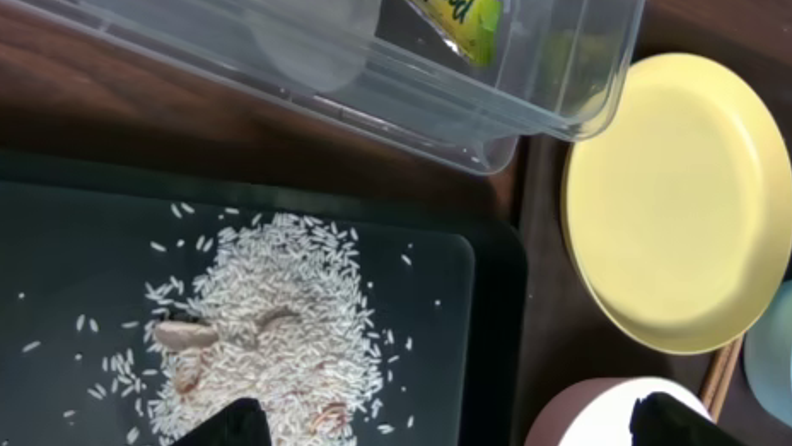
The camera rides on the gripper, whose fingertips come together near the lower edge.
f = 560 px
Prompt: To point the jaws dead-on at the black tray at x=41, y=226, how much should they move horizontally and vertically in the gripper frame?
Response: Left: 17.1 cm, then down: 3.0 cm.

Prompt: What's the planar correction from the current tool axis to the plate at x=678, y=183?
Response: Right: 15.2 cm, then down: 6.1 cm.

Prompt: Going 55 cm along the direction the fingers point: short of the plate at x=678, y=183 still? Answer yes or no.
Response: No.

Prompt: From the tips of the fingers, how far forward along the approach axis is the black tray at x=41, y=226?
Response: 13.9 cm.

